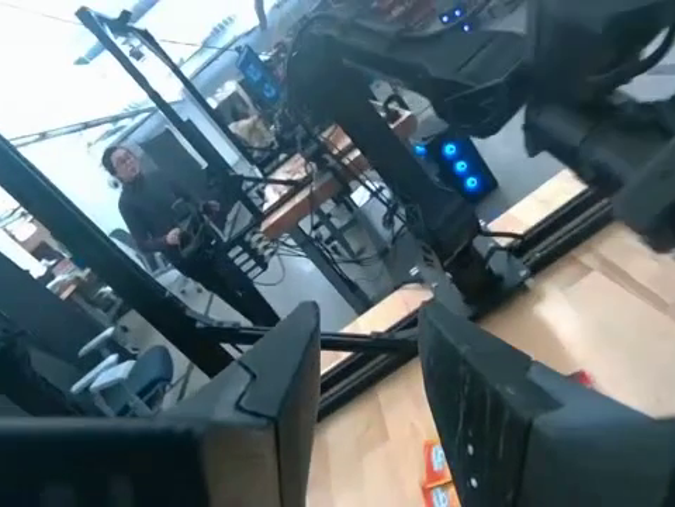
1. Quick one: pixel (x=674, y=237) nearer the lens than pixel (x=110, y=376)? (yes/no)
yes
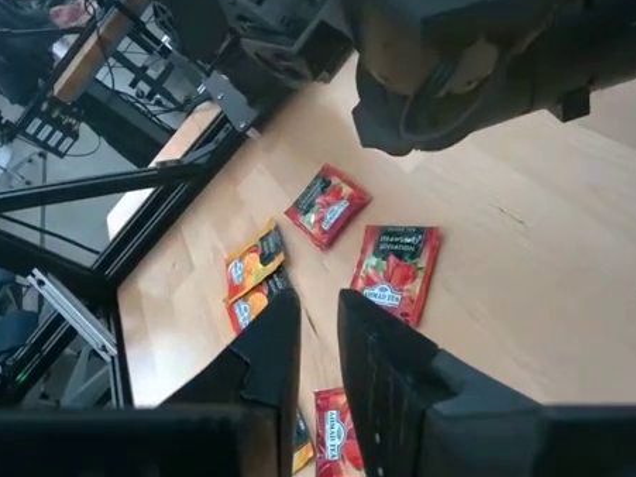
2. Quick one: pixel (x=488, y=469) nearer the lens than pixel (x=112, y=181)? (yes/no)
yes
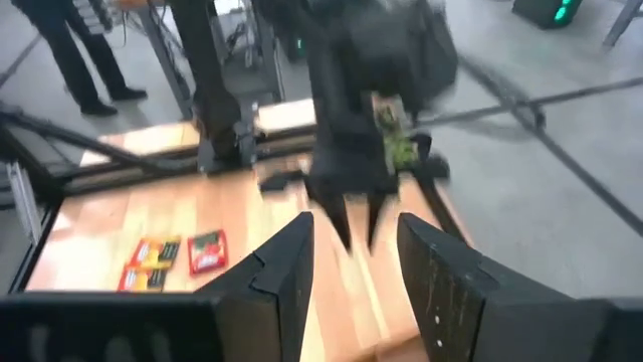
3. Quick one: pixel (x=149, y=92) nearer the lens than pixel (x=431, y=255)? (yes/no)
no
